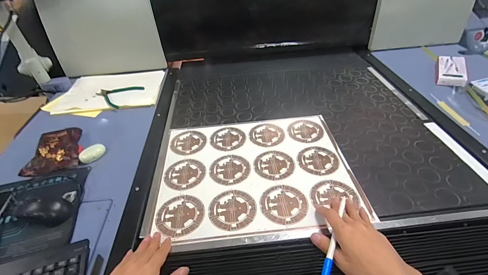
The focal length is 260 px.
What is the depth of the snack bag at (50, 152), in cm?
67.4
